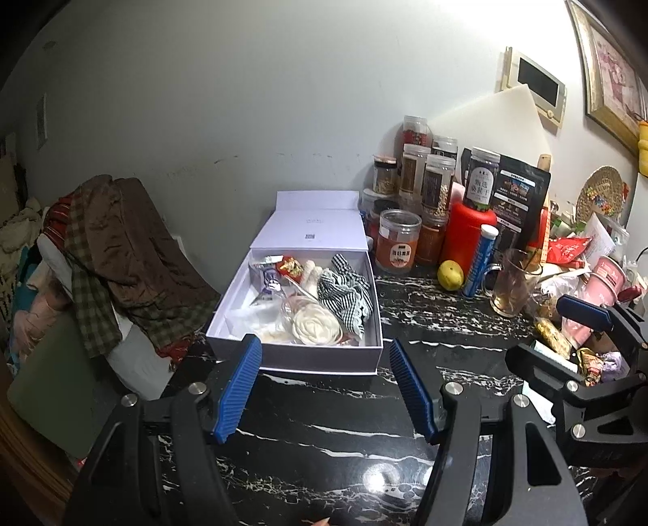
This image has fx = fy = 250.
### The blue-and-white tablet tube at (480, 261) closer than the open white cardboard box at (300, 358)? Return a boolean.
False

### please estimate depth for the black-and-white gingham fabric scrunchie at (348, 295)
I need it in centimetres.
Around 35.2 centimetres.

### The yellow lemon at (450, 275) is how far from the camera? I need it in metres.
Around 0.421 metres.

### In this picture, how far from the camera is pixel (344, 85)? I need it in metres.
Around 0.487 metres.

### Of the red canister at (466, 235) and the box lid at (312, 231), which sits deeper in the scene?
The box lid.

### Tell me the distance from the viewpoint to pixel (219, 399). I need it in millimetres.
Around 69 millimetres.

